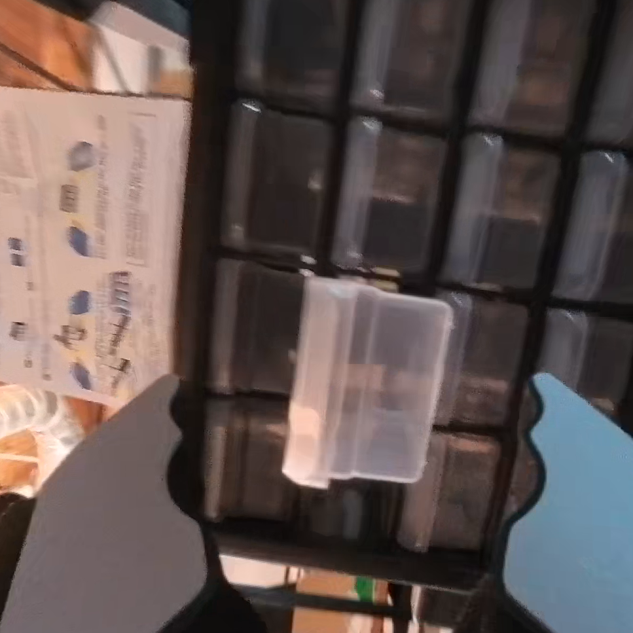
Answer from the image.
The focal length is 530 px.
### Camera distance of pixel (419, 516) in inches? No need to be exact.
8 in

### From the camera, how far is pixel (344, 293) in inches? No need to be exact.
7 in

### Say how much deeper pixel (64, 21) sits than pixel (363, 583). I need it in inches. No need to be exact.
95 in

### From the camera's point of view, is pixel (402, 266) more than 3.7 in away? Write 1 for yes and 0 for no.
1

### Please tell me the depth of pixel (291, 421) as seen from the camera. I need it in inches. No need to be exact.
7 in

